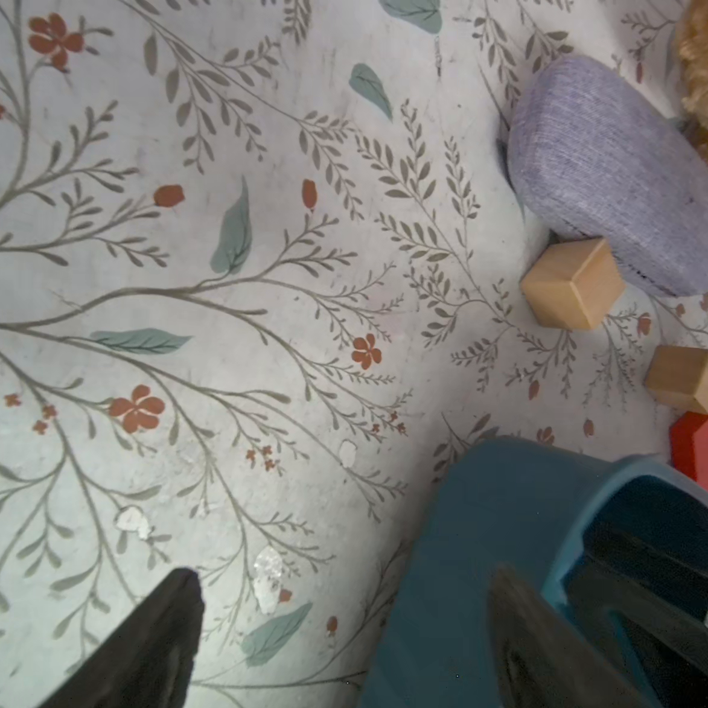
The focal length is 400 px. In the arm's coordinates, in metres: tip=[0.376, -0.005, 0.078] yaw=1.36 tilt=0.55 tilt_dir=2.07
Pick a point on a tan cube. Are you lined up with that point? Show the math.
Tan cube: at (571, 285)
Spot straight below the gripper: (274, 472)
Offset right in the picture ~ 0.130 m
Offset up in the picture ~ 0.071 m
Picture right, in the arm's axes = (cos(yaw), sin(yaw)) = (cos(1.36), sin(1.36)) = (0.209, 0.978)
Picture up, in the arm's axes = (-sin(yaw), cos(yaw)) = (-0.978, 0.209)
Move = offset right * picture right + offset up * picture up = 0.130 * (0.209, 0.978) + 0.071 * (-0.978, 0.209) = (-0.042, 0.142) m
Target = tip + move = (0.376, -0.005) + (-0.042, 0.142) = (0.334, 0.137) m
Distance to move = sqrt((-0.042)**2 + 0.142**2) = 0.148 m
Lined up (within 0.02 m)? 0.148 >= 0.02, so no
